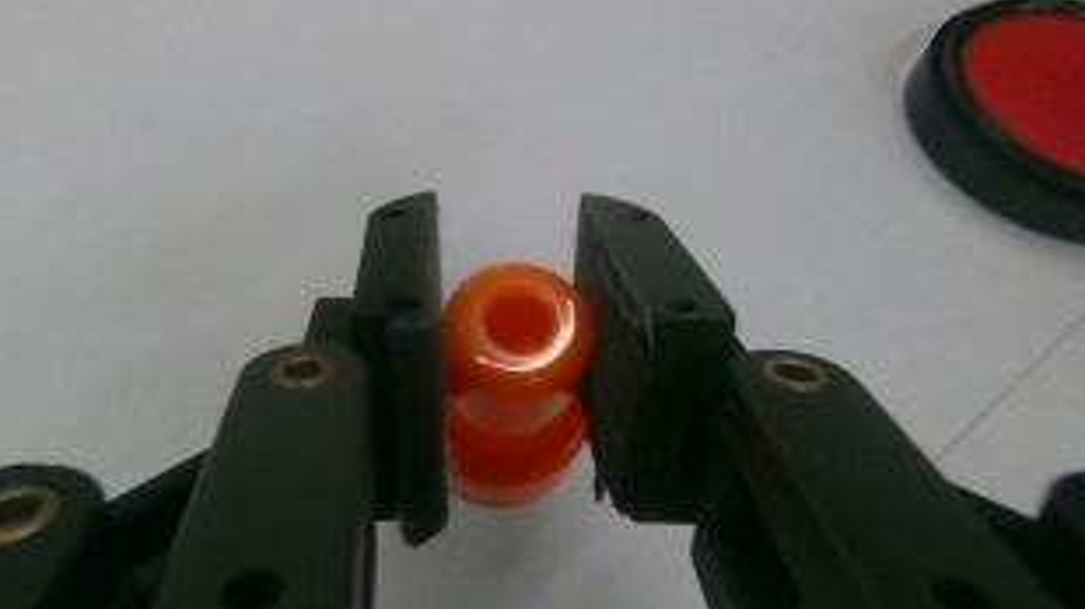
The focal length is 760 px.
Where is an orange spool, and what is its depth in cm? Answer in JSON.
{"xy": [519, 330], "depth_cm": 10.5}
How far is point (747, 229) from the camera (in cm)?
16.3
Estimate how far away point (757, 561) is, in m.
0.077
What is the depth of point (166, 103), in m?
0.173
